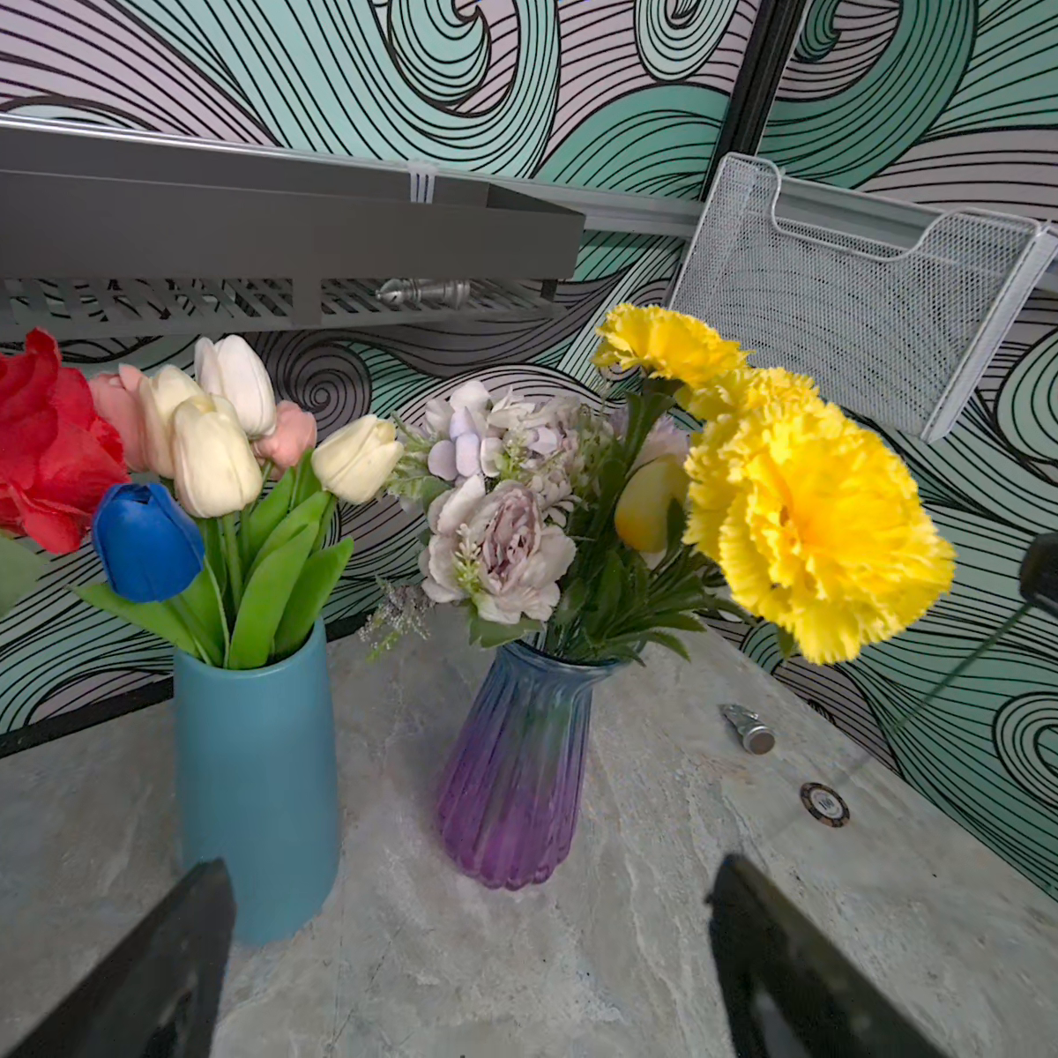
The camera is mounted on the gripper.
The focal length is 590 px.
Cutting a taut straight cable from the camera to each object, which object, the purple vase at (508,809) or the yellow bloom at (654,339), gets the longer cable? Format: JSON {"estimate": "the purple vase"}
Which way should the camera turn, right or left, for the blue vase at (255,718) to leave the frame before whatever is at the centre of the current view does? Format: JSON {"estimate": "right"}
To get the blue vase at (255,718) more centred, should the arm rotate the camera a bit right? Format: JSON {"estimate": "no"}
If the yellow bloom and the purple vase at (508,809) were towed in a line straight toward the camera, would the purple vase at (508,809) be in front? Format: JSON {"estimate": "no"}
